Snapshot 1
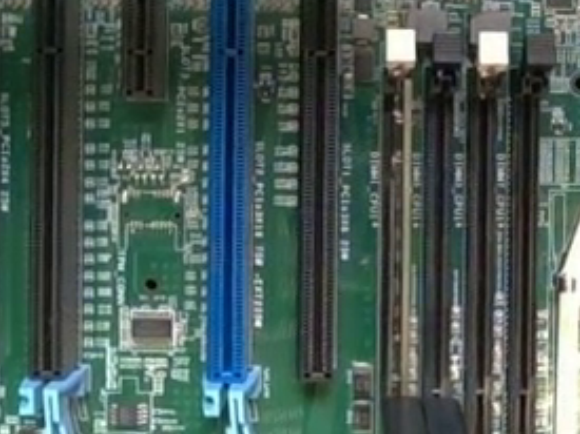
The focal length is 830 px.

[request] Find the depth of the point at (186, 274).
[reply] 20.5 centimeters
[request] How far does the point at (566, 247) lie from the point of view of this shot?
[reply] 19.8 centimeters
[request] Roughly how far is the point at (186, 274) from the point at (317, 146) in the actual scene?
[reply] 4.4 centimeters
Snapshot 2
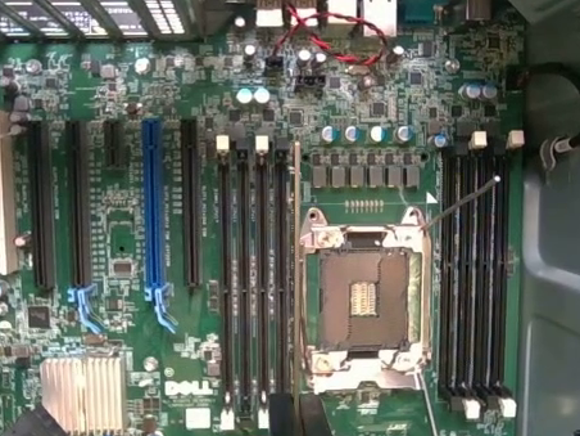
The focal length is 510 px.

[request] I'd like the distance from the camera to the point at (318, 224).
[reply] 28.5 centimeters
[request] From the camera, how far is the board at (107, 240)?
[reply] 27.5 centimeters
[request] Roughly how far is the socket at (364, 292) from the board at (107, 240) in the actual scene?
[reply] 14.8 centimeters
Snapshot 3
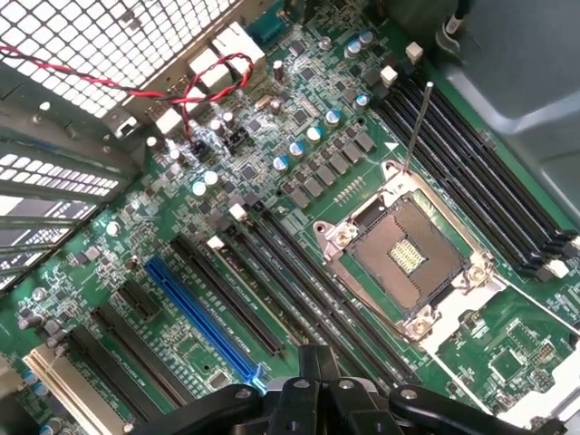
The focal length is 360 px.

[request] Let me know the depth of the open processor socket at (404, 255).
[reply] 21.7 centimeters
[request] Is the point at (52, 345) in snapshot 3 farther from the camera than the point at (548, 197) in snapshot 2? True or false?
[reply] False
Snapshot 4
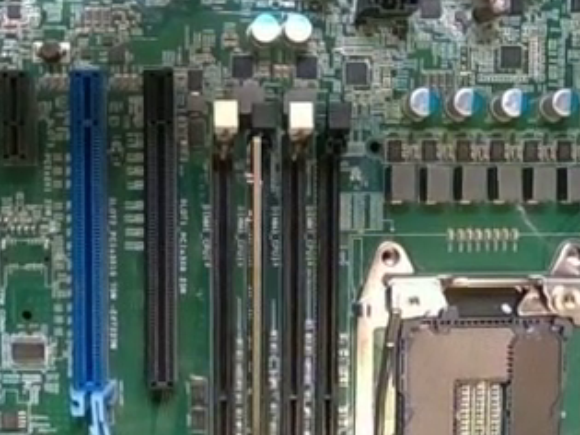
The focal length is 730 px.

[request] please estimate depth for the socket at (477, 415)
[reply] 22.4 centimeters
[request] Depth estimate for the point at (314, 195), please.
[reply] 21.7 centimeters
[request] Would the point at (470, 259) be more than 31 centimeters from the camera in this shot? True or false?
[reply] False
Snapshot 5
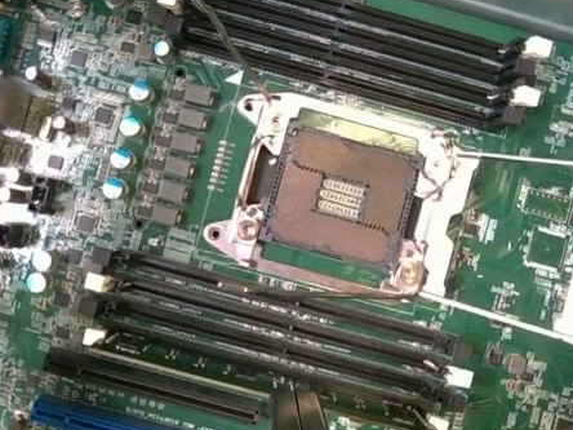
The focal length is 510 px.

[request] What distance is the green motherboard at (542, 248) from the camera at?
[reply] 22.5 centimeters
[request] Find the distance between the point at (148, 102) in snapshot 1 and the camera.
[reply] 20.0 centimeters
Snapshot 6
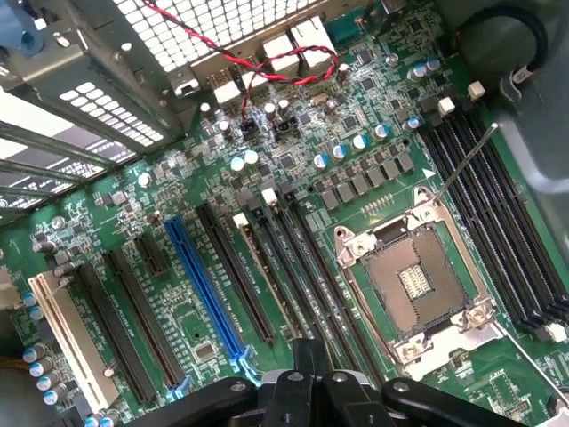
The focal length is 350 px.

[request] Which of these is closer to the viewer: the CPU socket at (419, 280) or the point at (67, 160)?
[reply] The point at (67, 160)
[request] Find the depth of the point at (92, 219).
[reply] 21.4 centimeters
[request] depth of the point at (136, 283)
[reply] 21.3 centimeters
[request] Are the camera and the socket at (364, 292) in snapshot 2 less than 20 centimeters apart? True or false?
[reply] False
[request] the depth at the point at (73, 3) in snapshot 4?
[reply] 20.8 centimeters
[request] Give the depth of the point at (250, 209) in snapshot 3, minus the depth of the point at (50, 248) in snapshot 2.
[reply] -5.6 centimeters
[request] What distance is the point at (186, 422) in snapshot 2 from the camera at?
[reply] 28.6 centimeters
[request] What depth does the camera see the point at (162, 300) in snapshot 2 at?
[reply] 27.0 centimeters
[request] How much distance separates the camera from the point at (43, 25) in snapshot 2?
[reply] 24.4 centimeters
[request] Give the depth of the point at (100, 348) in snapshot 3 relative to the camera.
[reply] 21.1 centimeters
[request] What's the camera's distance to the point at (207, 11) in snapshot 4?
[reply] 21.3 centimeters
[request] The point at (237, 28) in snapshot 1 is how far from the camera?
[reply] 19.0 centimeters
